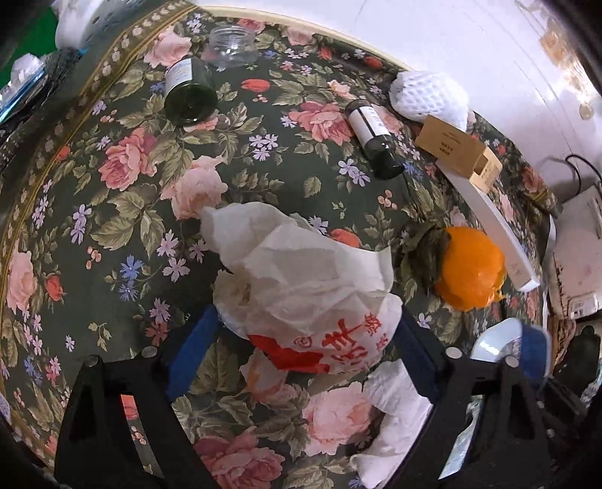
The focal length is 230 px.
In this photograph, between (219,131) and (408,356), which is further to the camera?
(219,131)

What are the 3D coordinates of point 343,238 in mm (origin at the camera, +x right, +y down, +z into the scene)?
(28, -3, 154)

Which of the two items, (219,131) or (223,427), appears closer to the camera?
(223,427)

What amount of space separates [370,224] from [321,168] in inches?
2.20

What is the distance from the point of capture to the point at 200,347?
0.085 meters

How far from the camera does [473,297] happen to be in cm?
11.8

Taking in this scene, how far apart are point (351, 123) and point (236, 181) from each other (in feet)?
0.376

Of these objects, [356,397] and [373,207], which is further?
[373,207]

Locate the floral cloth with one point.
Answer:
(124, 211)

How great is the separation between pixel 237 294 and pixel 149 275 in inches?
2.49

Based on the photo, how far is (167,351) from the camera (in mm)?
67

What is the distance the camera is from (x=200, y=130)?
15.1cm

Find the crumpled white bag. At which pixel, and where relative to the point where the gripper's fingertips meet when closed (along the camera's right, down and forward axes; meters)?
(301, 286), offset (0.000, -0.019, -0.049)

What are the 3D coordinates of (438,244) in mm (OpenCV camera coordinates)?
(93, 1, 138)

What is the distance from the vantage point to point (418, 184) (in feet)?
0.642

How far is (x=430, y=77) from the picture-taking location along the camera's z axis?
164 mm

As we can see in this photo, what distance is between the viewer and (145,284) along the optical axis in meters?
0.110

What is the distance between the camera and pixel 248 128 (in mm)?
163

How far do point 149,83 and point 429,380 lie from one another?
30.4cm
